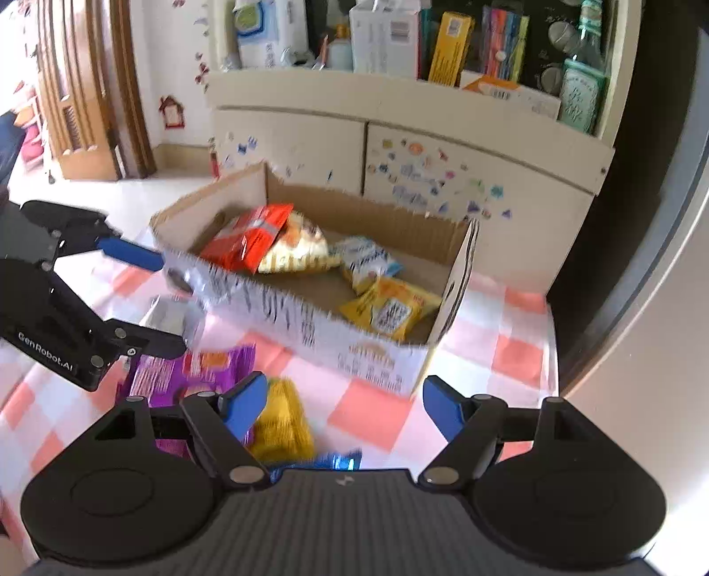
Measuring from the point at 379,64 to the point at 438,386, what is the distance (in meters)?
0.339

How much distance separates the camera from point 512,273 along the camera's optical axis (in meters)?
0.368

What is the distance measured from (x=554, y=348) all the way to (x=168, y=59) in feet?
4.881

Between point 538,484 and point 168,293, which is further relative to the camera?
point 168,293

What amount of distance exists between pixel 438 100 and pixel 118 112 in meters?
1.447

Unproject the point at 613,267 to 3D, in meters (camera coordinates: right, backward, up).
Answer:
(0.345, -0.314, 0.044)

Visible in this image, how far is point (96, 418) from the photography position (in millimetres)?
226

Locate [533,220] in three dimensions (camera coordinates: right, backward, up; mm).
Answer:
(210, -313, 91)

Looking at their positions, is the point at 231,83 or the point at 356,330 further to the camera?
the point at 231,83

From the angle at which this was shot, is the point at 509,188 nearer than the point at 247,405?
No

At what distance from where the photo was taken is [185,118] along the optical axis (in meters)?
1.080

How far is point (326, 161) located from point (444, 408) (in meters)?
0.367

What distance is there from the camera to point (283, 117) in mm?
378

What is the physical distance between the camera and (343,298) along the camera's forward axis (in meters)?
0.323

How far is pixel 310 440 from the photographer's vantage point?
195 millimetres

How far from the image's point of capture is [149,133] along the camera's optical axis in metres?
1.153

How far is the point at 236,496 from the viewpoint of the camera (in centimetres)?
5.0
